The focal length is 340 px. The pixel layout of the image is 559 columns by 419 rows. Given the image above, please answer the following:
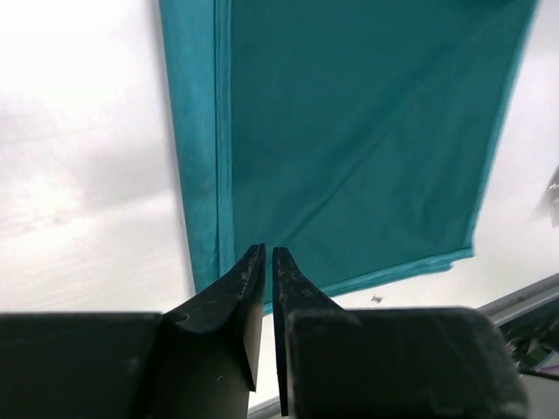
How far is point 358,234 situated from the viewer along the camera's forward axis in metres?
0.25

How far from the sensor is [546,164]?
1.009 ft

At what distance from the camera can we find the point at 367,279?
275mm

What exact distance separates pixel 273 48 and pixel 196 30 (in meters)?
0.04

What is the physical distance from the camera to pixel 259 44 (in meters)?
0.17

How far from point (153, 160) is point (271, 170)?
6.6cm

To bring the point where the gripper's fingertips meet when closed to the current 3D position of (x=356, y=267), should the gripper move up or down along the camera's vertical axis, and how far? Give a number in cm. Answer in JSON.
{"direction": "down", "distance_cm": 2.5}

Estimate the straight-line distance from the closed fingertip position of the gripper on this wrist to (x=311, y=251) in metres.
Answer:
0.10

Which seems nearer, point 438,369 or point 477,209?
point 438,369

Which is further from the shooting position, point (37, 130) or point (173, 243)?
point (173, 243)

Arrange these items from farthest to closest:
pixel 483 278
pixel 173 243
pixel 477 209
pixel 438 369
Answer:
pixel 483 278, pixel 477 209, pixel 173 243, pixel 438 369

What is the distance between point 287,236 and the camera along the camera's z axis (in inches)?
8.93

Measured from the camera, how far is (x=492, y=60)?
232 mm

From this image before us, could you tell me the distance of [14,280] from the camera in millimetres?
176

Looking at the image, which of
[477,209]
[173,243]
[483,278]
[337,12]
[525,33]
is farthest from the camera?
[483,278]

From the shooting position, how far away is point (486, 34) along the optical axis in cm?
22.1

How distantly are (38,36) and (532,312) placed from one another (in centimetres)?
53.3

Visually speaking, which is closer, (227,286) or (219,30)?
(227,286)

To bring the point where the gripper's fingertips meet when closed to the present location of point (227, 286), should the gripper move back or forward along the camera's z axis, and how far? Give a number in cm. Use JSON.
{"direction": "back", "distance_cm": 5.4}

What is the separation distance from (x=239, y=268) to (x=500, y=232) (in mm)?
311

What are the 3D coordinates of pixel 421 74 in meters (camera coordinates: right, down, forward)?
(0.088, -0.088, 0.214)

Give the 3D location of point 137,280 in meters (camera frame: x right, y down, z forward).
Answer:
(-0.086, 0.040, 0.204)

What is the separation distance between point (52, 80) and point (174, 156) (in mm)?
61

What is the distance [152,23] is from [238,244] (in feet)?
0.41

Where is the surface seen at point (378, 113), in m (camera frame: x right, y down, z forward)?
(0.061, -0.063, 0.214)

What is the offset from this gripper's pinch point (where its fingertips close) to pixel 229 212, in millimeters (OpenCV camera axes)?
(-25, -17, 54)

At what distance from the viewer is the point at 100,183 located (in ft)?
0.56
